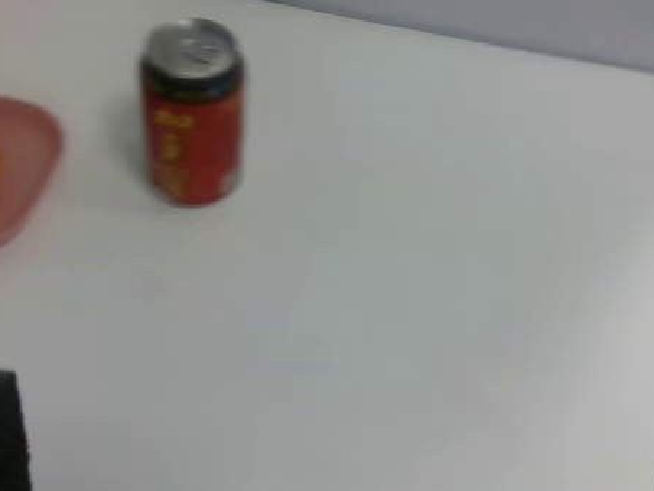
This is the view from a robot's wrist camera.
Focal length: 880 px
distant one of point [430, 214], point [110, 426]: point [430, 214]
distant one of point [615, 150], point [293, 384]: point [615, 150]
point [591, 12] observed depth: 68.9 cm
range to point [335, 29]: 72.3 cm
estimated 3D distance, point [293, 384] to point [335, 29]: 33.5 cm
